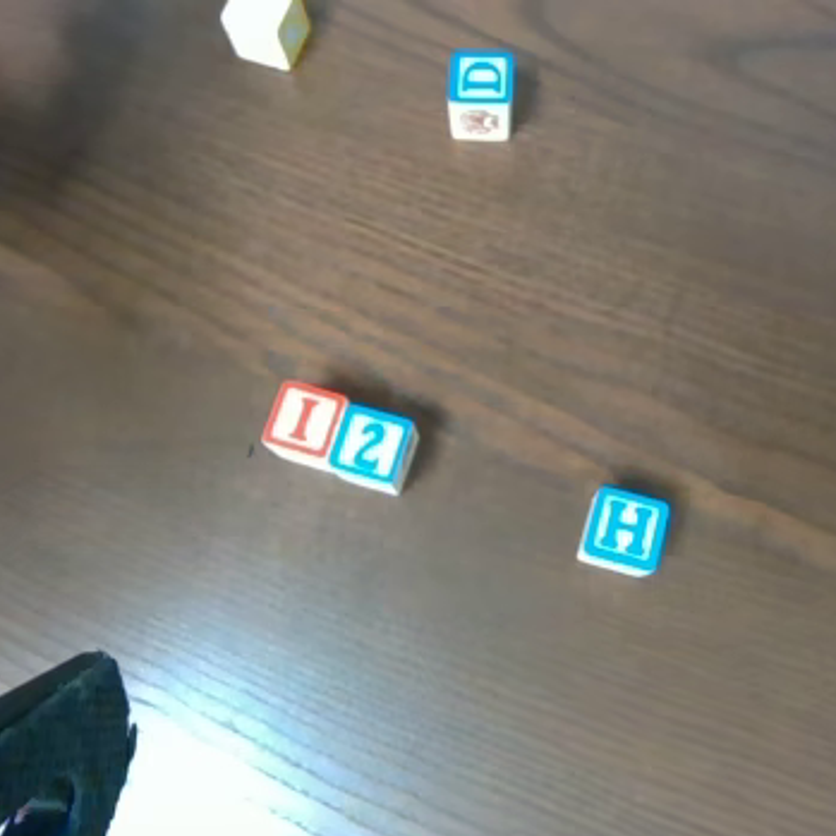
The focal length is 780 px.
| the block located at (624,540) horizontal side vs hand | Right |
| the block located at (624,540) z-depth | 0.319 m |
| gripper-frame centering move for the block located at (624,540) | 0.053 m right, 0.103 m down |
